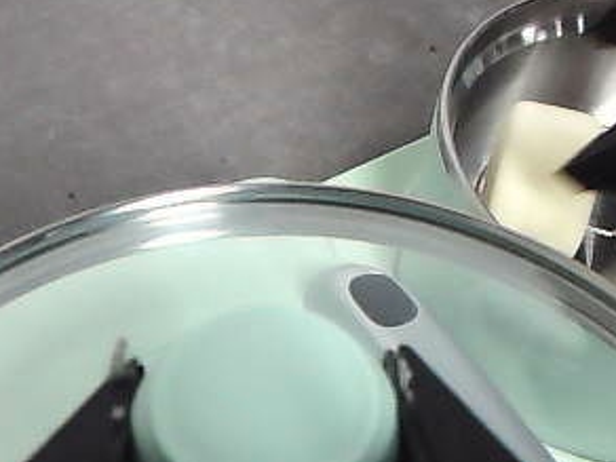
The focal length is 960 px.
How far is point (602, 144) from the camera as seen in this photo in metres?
0.323

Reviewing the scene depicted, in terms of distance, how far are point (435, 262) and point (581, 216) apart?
0.584 ft

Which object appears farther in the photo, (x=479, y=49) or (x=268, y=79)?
(x=268, y=79)

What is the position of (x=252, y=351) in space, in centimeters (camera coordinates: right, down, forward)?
(-0.7, 1.4, 11.6)

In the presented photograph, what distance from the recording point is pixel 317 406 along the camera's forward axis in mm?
111

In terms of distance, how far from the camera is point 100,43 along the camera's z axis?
20.70 inches

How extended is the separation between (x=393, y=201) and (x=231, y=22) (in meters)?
0.377

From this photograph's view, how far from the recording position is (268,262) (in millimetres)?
191

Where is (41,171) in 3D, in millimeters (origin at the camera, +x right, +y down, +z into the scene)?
(-133, -29, 470)

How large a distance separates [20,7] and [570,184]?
34.0 cm

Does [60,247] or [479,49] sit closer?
[60,247]

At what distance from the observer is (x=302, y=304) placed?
19.3 cm

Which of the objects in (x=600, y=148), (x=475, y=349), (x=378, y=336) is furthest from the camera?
(x=600, y=148)

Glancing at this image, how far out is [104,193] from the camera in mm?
467

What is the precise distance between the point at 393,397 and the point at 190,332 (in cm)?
2.6

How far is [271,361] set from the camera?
4.53 inches

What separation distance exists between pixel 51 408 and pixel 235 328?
2.94 inches

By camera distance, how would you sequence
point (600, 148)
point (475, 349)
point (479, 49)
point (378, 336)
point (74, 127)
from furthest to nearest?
point (74, 127), point (479, 49), point (600, 148), point (475, 349), point (378, 336)

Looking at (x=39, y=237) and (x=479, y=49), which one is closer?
(x=39, y=237)

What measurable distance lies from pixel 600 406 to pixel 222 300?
187 millimetres

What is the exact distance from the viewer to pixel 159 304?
18.6cm

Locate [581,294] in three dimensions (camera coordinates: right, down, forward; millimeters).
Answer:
(50, 11, 180)

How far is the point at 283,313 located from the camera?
0.121 meters
